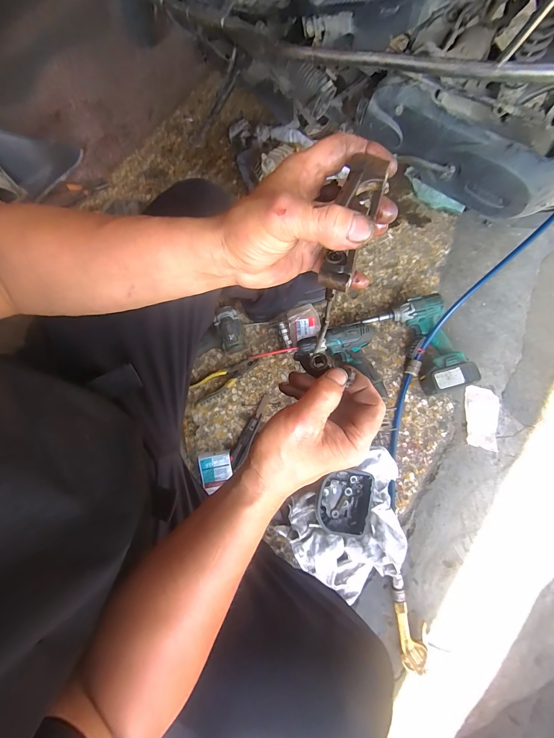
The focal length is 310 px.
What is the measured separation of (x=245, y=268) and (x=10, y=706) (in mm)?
275

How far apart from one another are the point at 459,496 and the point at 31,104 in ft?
5.635

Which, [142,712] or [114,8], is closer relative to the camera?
[142,712]

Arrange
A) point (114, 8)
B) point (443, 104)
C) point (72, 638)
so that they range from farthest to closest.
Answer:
point (114, 8)
point (443, 104)
point (72, 638)

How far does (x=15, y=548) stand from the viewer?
0.628 feet

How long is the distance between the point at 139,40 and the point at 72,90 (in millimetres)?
300

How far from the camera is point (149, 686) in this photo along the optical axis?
8.71 inches

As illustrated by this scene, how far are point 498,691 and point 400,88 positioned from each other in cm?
128.5

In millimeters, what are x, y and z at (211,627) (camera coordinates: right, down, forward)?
(-51, 203, 250)

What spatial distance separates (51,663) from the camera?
0.613 ft

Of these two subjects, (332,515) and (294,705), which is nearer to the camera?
(294,705)

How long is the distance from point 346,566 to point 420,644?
0.648 feet

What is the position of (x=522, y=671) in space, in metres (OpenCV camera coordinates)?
(0.554, 0.681, 0.711)

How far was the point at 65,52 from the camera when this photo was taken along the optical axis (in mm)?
1056

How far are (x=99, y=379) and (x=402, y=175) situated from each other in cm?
95.4

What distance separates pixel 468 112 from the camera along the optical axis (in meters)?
0.575

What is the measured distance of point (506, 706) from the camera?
719mm

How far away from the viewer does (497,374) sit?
0.767m

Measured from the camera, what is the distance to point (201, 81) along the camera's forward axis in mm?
1031

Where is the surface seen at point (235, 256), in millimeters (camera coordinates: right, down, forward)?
(-29, -80, 219)

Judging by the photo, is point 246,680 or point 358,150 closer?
point 358,150

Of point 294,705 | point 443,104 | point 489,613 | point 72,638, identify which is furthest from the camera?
point 489,613

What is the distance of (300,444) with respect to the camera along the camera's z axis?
232mm
